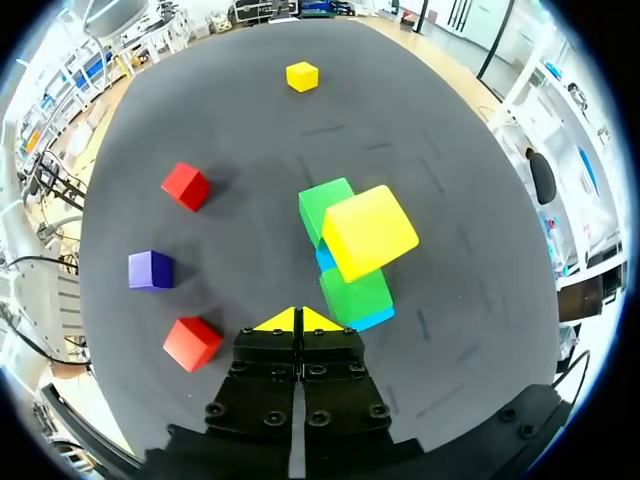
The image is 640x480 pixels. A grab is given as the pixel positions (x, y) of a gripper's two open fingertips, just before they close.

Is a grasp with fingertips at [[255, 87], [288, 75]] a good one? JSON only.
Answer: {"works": false, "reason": "slips"}

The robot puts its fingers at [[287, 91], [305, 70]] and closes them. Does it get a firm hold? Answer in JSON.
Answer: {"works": true}

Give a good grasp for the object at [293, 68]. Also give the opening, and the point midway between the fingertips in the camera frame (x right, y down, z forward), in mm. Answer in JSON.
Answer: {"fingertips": [[284, 91], [323, 75]], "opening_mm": 66, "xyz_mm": [-1, -198, 228]}

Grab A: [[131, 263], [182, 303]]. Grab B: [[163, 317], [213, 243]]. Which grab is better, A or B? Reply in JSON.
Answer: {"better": "A", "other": "slips"}

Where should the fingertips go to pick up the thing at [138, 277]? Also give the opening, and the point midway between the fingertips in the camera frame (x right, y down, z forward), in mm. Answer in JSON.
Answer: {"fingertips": [[151, 303], [163, 244]], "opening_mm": 56, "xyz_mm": [-134, 37, 153]}

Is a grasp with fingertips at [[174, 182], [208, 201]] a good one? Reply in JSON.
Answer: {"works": true}

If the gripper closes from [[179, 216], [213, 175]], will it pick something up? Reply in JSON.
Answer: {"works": true}

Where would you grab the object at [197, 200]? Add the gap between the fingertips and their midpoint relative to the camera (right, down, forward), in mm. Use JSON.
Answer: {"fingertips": [[156, 204], [232, 178]], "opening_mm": 86, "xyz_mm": [-109, -39, 177]}

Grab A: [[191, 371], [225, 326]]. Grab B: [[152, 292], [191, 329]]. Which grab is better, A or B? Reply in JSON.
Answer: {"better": "A", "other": "finger_hits_object"}

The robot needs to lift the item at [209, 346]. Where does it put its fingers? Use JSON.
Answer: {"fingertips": [[181, 371], [219, 307]]}

